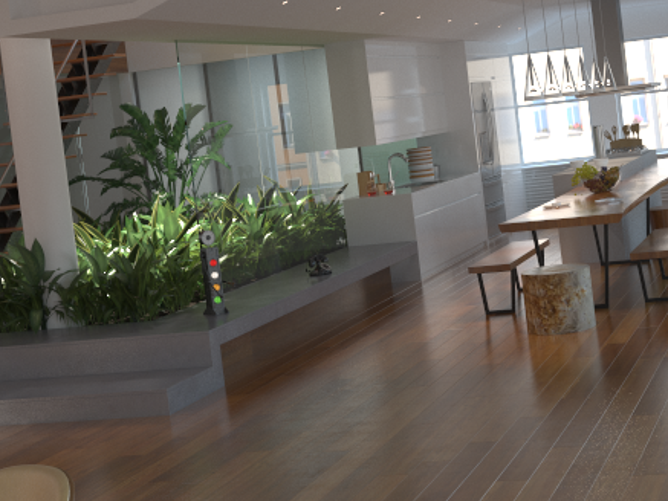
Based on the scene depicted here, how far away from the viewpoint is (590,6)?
15.3 meters

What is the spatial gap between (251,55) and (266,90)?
368 millimetres

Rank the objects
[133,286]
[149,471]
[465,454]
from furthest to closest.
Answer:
[133,286] > [149,471] > [465,454]

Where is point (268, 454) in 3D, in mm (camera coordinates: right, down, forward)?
(-305, 976, 6720)

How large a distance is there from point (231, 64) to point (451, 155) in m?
4.68

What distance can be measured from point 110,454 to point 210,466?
2.59 feet

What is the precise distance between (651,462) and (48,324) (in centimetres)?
519

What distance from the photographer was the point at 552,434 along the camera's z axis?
6292 millimetres

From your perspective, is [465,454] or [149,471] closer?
[465,454]

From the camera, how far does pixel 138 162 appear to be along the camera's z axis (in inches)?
507

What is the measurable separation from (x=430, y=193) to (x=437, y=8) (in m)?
1.96

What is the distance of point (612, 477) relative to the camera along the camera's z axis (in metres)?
5.47

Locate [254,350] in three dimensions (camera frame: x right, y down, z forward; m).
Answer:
(-0.55, 0.70, 9.80)

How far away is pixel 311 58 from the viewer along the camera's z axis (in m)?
12.3

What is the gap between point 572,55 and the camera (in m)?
17.0

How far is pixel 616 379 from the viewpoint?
23.8ft

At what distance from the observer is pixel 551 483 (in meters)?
5.52

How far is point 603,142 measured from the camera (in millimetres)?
13882

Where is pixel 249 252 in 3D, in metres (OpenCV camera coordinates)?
(-0.64, 0.01, 10.79)

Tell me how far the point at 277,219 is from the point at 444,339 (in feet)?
8.43

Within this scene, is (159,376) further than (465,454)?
Yes

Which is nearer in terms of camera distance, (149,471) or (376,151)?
(149,471)

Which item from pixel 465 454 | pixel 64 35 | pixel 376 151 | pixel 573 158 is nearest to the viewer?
pixel 465 454
